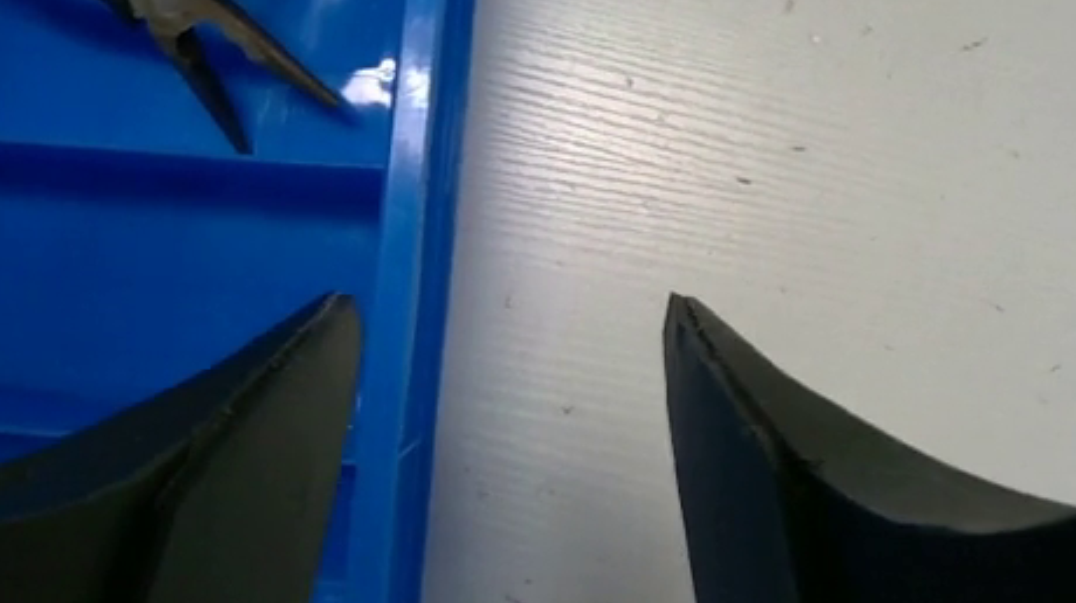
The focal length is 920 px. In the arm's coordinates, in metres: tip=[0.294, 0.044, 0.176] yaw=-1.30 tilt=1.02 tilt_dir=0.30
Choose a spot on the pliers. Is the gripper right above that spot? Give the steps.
Pliers: at (169, 1)
Going straight down, the gripper lands at: (552, 325)
Gap right in the image ≈ -0.116 m
Gap up in the image ≈ 0.099 m
Image right, in the arm's axes = (cos(yaw), sin(yaw)) = (cos(-1.30), sin(-1.30)) = (0.267, -0.964)
Image up, in the arm's axes = (-sin(yaw), cos(yaw)) = (0.964, 0.267)
Move = gap right * image right + gap up * image up = -0.116 * (0.267, -0.964) + 0.099 * (0.964, 0.267) = (0.064, 0.138) m
Goal = tip + move = (0.294, 0.044) + (0.064, 0.138) = (0.358, 0.182) m
Length of the move = sqrt(0.064^2 + 0.138^2) = 0.152 m
Lined up (within 0.02 m)? 0.152 >= 0.02, so no
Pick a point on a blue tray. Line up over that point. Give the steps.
Blue tray: at (36, 234)
Going straight down, the gripper lands at: (552, 325)
Gap right in the image ≈ -0.180 m
Gap up in the image ≈ 0.030 m
Image right, in the arm's axes = (cos(yaw), sin(yaw)) = (cos(-1.30), sin(-1.30)) = (0.267, -0.964)
Image up, in the arm's axes = (-sin(yaw), cos(yaw)) = (0.964, 0.267)
Move = gap right * image right + gap up * image up = -0.180 * (0.267, -0.964) + 0.030 * (0.964, 0.267) = (-0.019, 0.182) m
Goal = tip + move = (0.294, 0.044) + (-0.019, 0.182) = (0.275, 0.226) m
Length of the move = sqrt((-0.019)^2 + 0.182^2) = 0.183 m
Lined up to begin with (within 0.02 m)? 0.183 >= 0.02, so no
